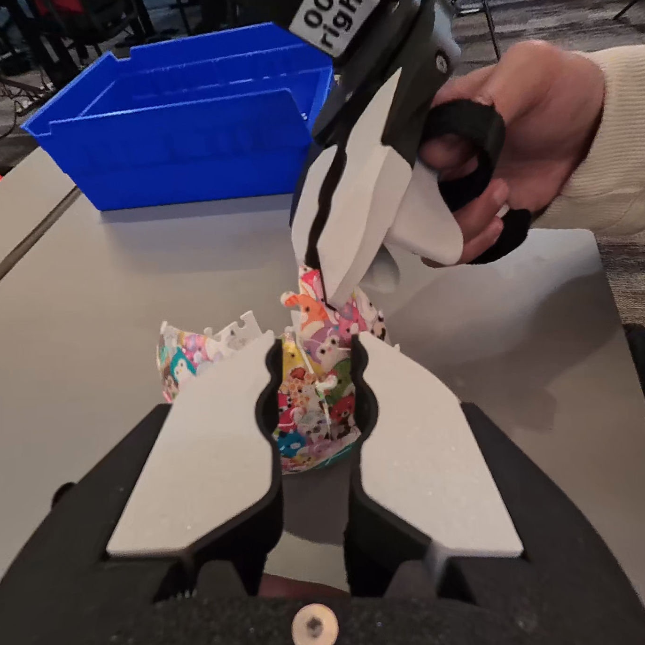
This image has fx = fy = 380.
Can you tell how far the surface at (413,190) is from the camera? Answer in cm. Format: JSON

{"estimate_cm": 15.6}

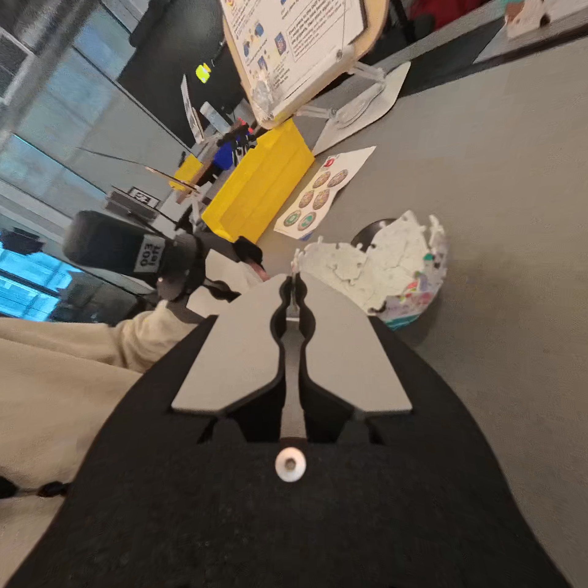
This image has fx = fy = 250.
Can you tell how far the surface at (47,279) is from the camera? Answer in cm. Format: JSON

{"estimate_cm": 445.2}

